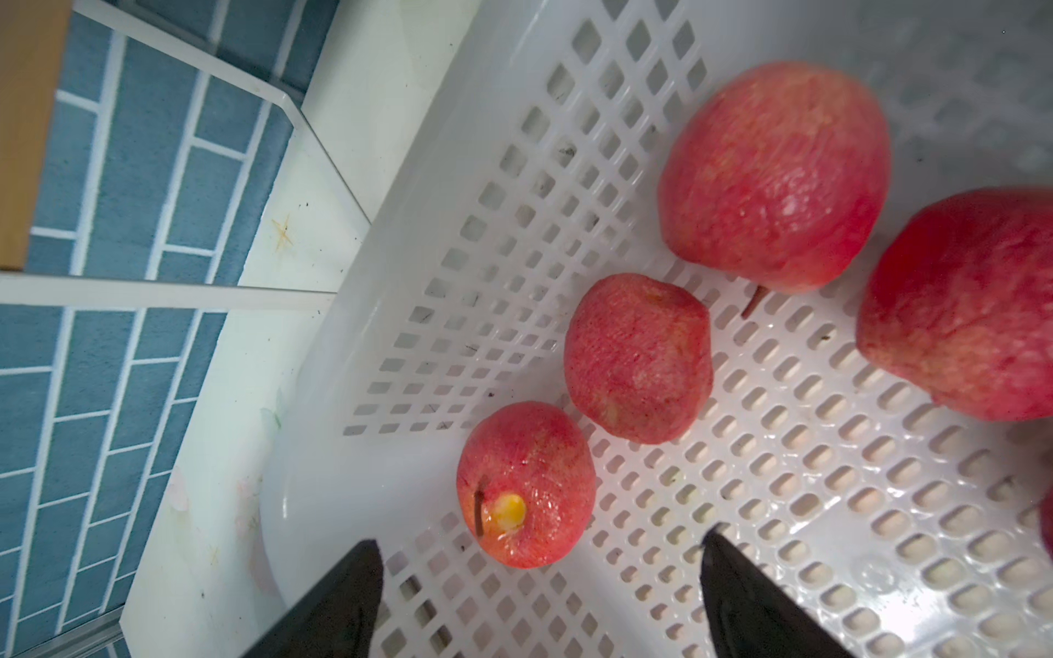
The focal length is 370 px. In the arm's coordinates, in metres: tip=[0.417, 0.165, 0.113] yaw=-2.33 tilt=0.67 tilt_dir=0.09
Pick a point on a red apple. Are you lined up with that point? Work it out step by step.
Red apple: pixel (524, 469)
Where the gripper would land if lowered vertically: (631, 449)
Gap right in the image ≈ -0.028 m
Gap up in the image ≈ 0.003 m
Image right, in the arm's axes = (cos(yaw), sin(yaw)) = (cos(-2.33), sin(-2.33)) = (-0.688, -0.725)
Image up, in the arm's axes = (-sin(yaw), cos(yaw)) = (0.725, -0.688)
Move = gap right * image right + gap up * image up = -0.028 * (-0.688, -0.725) + 0.003 * (0.725, -0.688) = (0.021, 0.018) m
Goal = tip + move = (0.417, 0.165) + (0.021, 0.018) = (0.438, 0.183) m
Length of the move = sqrt(0.021^2 + 0.018^2) = 0.028 m
Lined up (within 0.02 m)? 0.028 >= 0.02, so no
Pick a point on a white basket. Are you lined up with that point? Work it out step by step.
White basket: pixel (875, 494)
Where the gripper would land if lowered vertically: (631, 449)
Gap right in the image ≈ 0.088 m
Gap up in the image ≈ -0.004 m
Image right, in the arm's axes = (cos(yaw), sin(yaw)) = (cos(-2.33), sin(-2.33)) = (-0.688, -0.725)
Image up, in the arm's axes = (-sin(yaw), cos(yaw)) = (0.725, -0.688)
Move = gap right * image right + gap up * image up = 0.088 * (-0.688, -0.725) + (-0.004) * (0.725, -0.688) = (-0.063, -0.061) m
Goal = tip + move = (0.417, 0.165) + (-0.063, -0.061) = (0.354, 0.104) m
Length of the move = sqrt((-0.063)^2 + (-0.061)^2) = 0.088 m
Lined up (within 0.02 m)? 0.088 >= 0.02, so no
